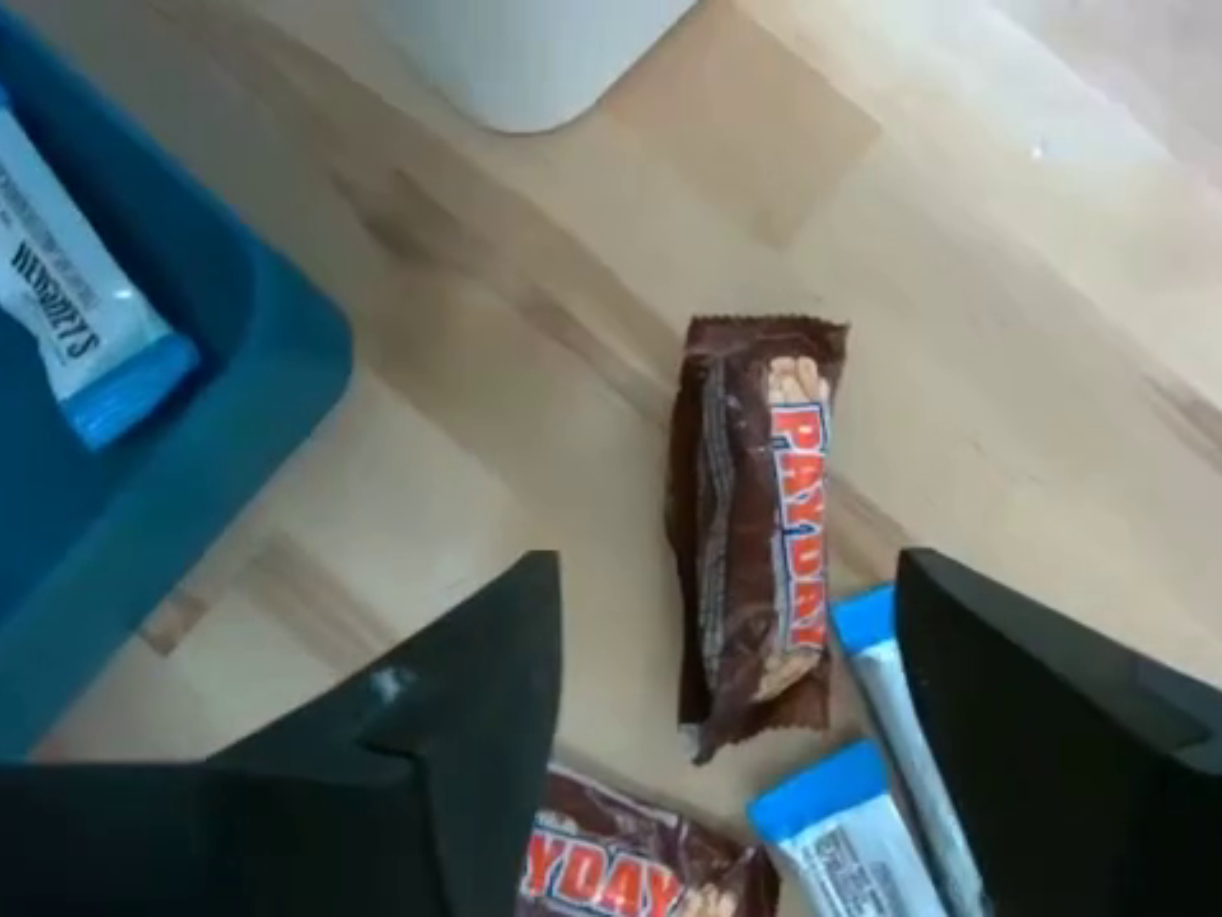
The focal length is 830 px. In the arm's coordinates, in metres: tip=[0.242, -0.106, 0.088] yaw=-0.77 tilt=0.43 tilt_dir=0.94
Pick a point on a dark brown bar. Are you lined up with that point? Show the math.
Dark brown bar: at (752, 520)
Where the gripper would land: (743, 565)
Offset right in the image ≈ 0.002 m
Offset up in the image ≈ 0.010 m
Image right, in the arm's axes = (cos(yaw), sin(yaw)) = (cos(-0.77), sin(-0.77)) = (0.718, -0.696)
Image up, in the arm's axes = (-sin(yaw), cos(yaw)) = (0.696, 0.718)
Move = offset right × image right + offset up × image up = 0.002 × (0.718, -0.696) + 0.010 × (0.696, 0.718) = (0.008, 0.006) m
Target = tip + move = (0.242, -0.106) + (0.008, 0.006) = (0.250, -0.100) m
Length of the move = √(0.008² + 0.006²) = 0.010 m
Lined up (within 0.02 m)? 0.010 < 0.02, so yes
